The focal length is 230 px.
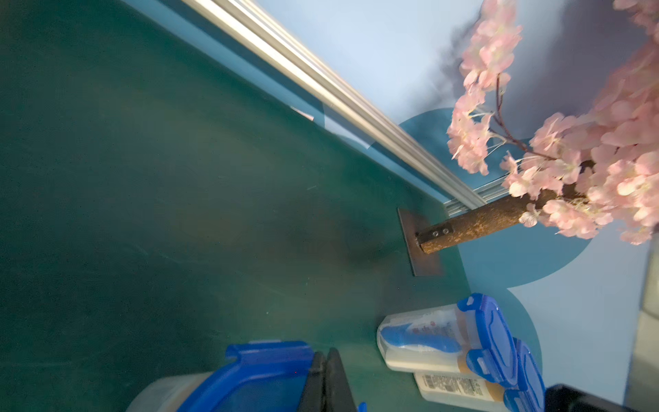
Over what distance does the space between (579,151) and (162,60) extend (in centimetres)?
48.7

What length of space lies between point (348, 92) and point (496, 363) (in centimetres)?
34.8

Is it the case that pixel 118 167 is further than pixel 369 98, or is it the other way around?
pixel 369 98

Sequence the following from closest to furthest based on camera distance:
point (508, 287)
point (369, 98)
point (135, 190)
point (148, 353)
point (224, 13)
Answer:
point (148, 353) < point (135, 190) < point (224, 13) < point (369, 98) < point (508, 287)

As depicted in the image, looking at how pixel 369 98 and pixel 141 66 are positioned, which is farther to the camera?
pixel 369 98

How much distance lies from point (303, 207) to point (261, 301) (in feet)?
0.369

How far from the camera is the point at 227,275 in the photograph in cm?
20.2

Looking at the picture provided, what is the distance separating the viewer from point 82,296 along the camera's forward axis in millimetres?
144

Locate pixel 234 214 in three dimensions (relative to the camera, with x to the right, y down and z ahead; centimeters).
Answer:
(-8.6, -0.8, 22.2)

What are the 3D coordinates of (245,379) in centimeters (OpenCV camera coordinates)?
(-3.0, 5.6, 8.8)

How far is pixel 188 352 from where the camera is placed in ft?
0.558

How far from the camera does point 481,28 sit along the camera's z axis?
29.2cm

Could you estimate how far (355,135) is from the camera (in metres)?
0.404

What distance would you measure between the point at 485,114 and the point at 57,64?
44.6 centimetres

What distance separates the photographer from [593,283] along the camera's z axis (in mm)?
492

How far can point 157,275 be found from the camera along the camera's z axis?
6.73 inches

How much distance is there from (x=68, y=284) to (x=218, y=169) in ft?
0.422

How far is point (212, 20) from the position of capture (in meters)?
0.249

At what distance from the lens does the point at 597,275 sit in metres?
0.489

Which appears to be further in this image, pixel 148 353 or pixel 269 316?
pixel 269 316

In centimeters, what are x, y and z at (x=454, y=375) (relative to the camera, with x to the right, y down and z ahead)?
(13.7, 14.9, 24.2)

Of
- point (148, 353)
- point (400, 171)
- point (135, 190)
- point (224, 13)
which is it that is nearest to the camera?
point (148, 353)

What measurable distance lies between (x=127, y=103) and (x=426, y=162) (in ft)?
1.550
